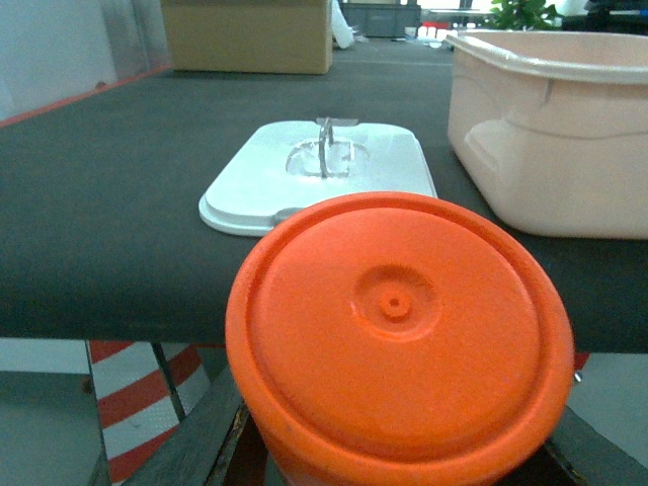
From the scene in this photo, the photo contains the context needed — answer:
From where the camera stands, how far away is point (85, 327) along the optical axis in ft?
1.133

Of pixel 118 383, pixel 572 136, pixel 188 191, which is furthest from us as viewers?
pixel 118 383

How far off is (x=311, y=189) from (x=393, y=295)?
0.373m

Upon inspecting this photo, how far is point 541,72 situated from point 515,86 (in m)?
0.039

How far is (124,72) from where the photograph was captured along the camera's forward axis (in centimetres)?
112.0

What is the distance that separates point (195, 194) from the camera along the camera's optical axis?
44.3 centimetres

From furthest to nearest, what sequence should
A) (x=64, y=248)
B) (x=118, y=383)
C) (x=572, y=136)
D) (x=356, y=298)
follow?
(x=118, y=383) → (x=64, y=248) → (x=572, y=136) → (x=356, y=298)

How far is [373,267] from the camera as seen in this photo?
0.064 meters

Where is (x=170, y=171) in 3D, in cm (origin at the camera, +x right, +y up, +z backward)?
(-20.1, 9.9, -50.1)

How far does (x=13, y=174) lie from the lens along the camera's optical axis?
1.597 ft

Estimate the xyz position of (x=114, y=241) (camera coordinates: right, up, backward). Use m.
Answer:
(-0.195, 0.010, -0.361)

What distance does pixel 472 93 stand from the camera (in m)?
0.436

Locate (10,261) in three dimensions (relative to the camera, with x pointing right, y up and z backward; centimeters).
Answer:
(-27.3, -0.8, -34.2)

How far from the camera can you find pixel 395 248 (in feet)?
0.216

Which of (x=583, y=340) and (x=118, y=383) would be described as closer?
(x=583, y=340)

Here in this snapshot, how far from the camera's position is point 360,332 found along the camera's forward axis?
0.062m

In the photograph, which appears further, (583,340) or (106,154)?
(106,154)

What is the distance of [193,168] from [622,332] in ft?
1.552

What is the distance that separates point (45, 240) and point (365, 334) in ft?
1.302

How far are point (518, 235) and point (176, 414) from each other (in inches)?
26.79

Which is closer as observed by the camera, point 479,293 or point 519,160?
point 479,293

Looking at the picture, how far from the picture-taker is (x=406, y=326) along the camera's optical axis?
0.206 ft

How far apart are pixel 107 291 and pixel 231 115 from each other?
498 mm
